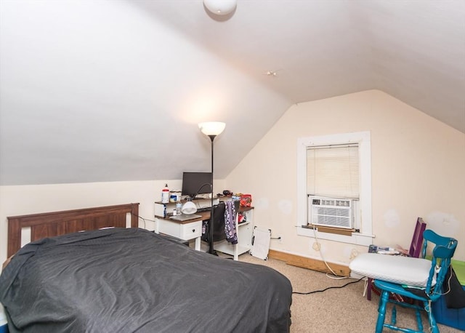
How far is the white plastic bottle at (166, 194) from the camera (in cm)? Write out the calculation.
Opposite edges: (166, 183), (165, 203)
Physical size ≈ 27.3 cm
Size in pixels = √((166 − 165)² + (203 − 183)²) = 20 px
Focal length ≈ 230 px
Depth = focal length × physical size ÷ size in pixels = 230 × 27.3 ÷ 20 = 313.9 cm
